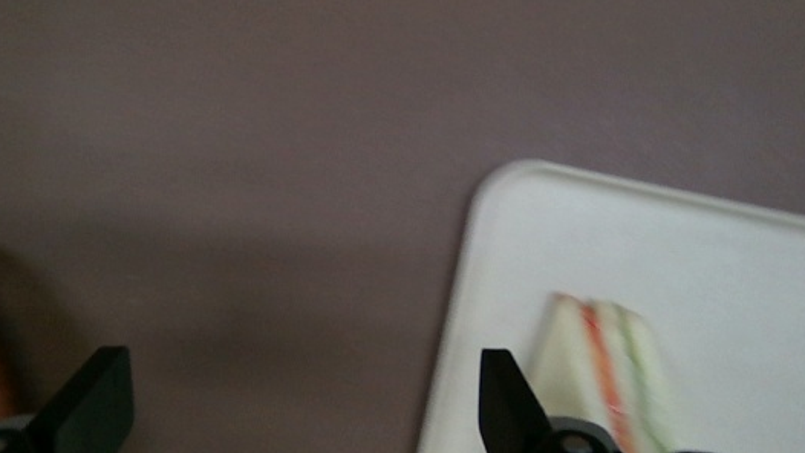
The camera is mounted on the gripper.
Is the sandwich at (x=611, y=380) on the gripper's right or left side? right
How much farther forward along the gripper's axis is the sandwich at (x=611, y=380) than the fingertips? approximately 0.140 m
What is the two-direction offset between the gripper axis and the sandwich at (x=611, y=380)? 0.151 m to the right, 0.086 m down
